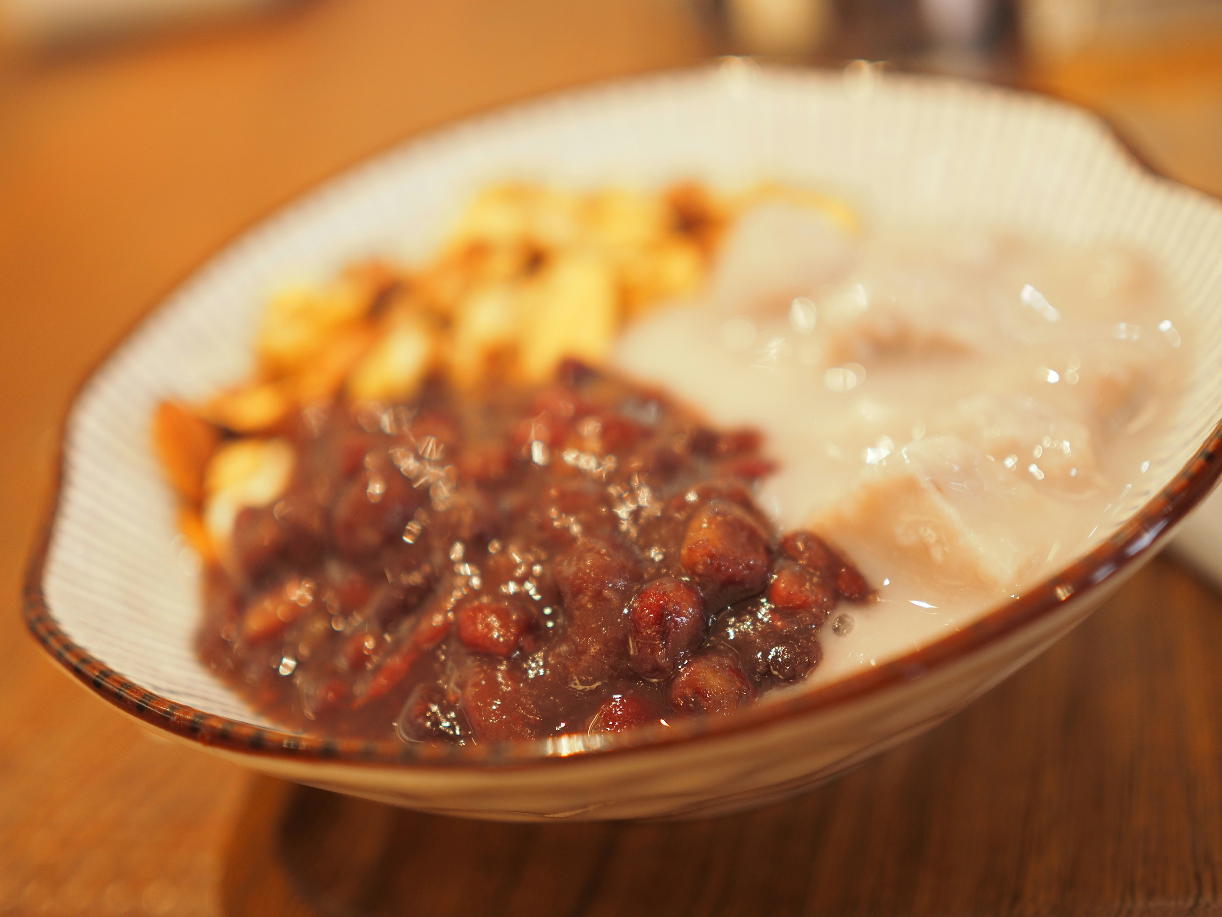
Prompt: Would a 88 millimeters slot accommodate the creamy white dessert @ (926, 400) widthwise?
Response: Yes

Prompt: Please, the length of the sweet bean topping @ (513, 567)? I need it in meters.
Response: 0.070 meters

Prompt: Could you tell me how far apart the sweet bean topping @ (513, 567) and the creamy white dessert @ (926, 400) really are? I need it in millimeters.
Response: 53 millimeters

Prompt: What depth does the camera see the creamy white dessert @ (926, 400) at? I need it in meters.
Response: 0.156 meters

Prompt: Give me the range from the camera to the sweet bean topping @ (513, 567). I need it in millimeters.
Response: 143 millimeters

